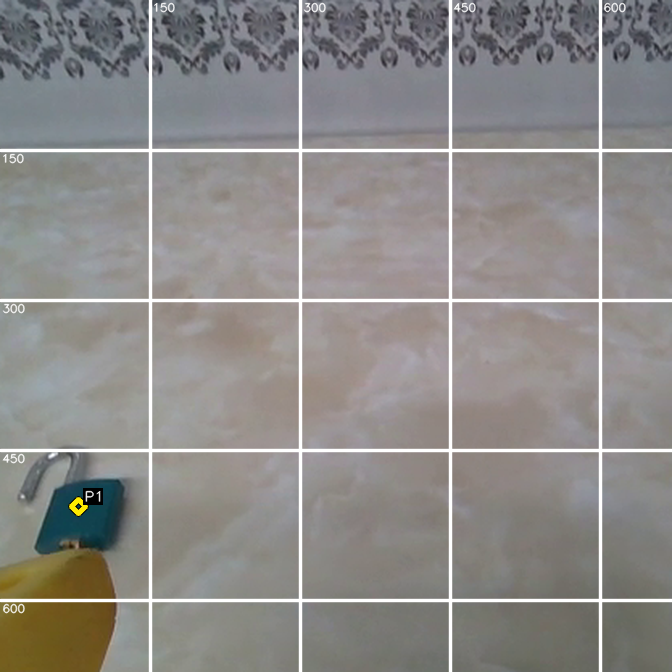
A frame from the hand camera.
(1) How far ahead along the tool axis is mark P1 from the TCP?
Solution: The forward offset of mark P1 from the gripper's fingertips along the gripper's axis is 108 millimeters.
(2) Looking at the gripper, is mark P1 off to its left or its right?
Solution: Relative to the gripper, mark P1 is on the left.
